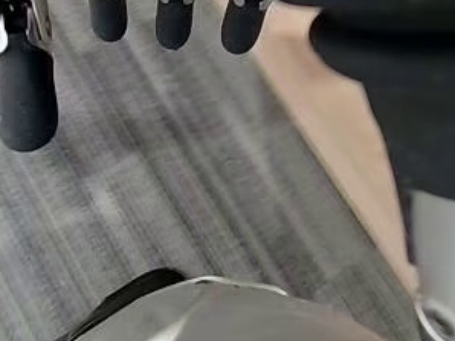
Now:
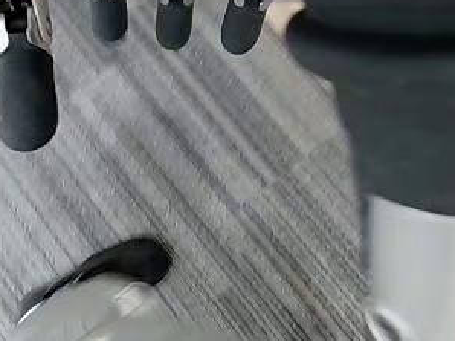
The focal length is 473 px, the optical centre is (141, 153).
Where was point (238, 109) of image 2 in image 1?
[266, 223]
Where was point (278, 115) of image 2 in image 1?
[306, 235]
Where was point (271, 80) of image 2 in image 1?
[301, 195]
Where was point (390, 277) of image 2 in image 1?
on the gripper
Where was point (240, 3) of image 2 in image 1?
on the gripper
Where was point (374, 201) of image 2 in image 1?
on the gripper
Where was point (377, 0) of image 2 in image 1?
on the gripper
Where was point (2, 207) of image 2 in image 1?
out of view
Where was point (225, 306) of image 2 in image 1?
out of view
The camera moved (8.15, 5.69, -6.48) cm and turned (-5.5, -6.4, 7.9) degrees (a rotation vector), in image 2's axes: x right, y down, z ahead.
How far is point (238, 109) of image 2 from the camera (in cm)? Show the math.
Same point in image 1: (266, 223)
Lens distortion: small
Without the rotation = (266, 223) rotated by (5.5, 6.4, -7.9) degrees = (329, 157)
Parallax in x = 329 - 238 = 91 px
Pixels from centre = 329 - 141 = 188 px
Depth = (focal length * move right - pixels from centre * move ahead) / parallax = (473 * 8.15 - 188 * (-6.48)) / 91 = (3854.95 - (-1218.24)) / 91 = 5073.19 / 91 = 55.7 cm
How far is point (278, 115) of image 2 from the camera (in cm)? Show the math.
Same point in image 1: (306, 235)
Lens distortion: small
Without the rotation = (306, 235) rotated by (5.5, 6.4, -7.9) degrees = (373, 164)
Parallax in x = 373 - 278 = 95 px
Pixels from centre = 373 - 141 = 232 px
Depth = (focal length * move right - pixels from centre * move ahead) / parallax = (473 * 8.15 - 232 * (-6.48)) / 95 = (3854.95 - (-1503.36)) / 95 = 5358.31 / 95 = 56.4 cm
